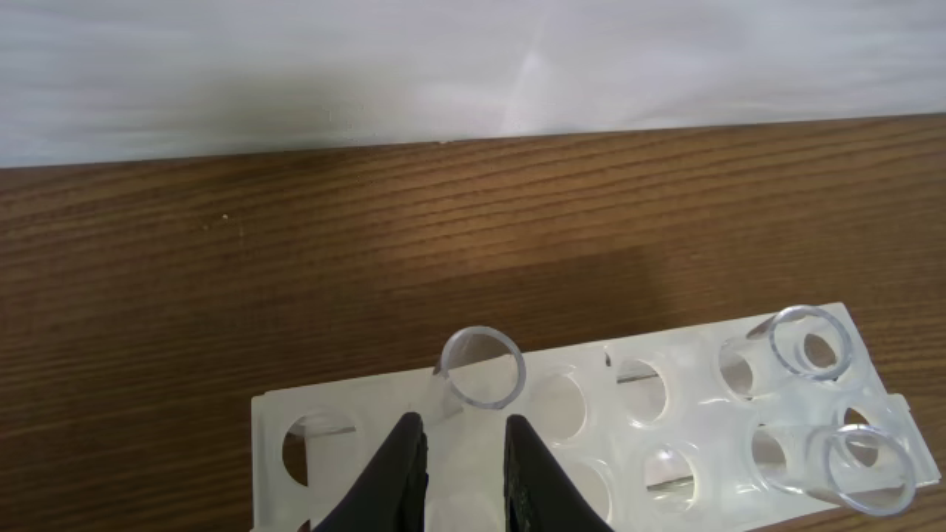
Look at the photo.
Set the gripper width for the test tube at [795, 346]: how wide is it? 19 mm
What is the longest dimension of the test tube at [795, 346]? 41 mm
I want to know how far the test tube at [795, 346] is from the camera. 142 mm
